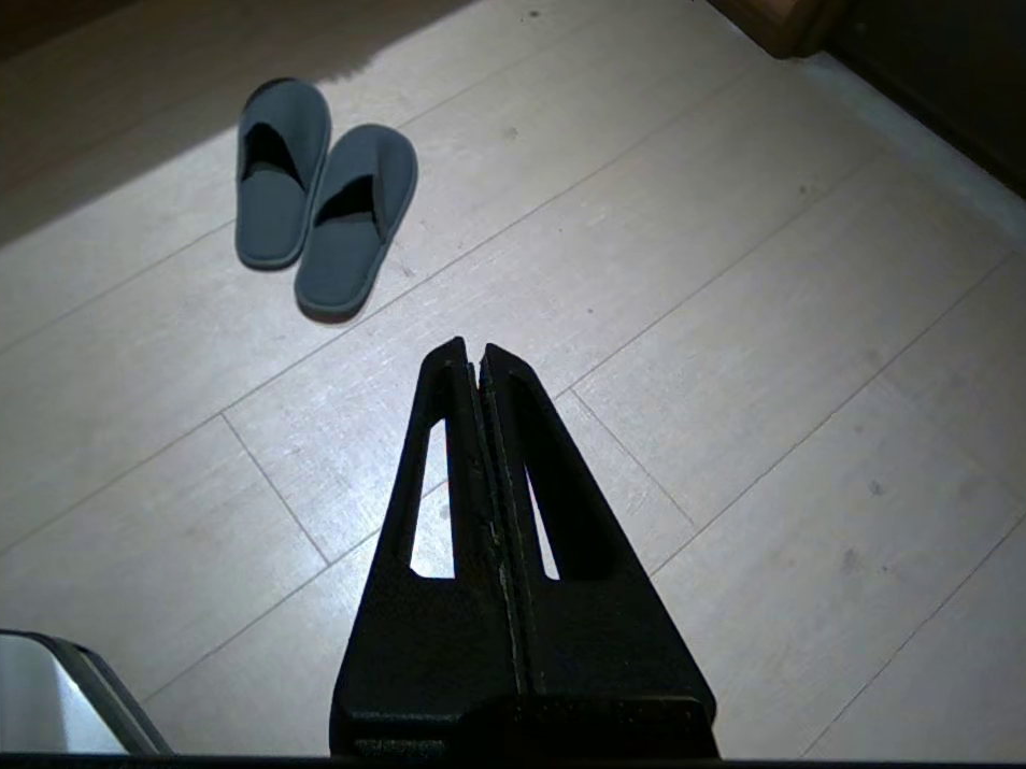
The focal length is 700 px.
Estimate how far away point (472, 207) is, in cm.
84.4
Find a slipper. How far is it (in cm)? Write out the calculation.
Location: (286, 122)
Opposite edges: (238, 172), (319, 175)
Size in the image = √((319 − 238)² + (175 − 172)²) = 81 px
True size ≈ 9.7 cm
Depth = focal length × true size / size in the image = 700 × 9.7 / 81 = 83.8 cm
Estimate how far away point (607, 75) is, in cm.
94.0
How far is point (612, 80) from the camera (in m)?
0.937
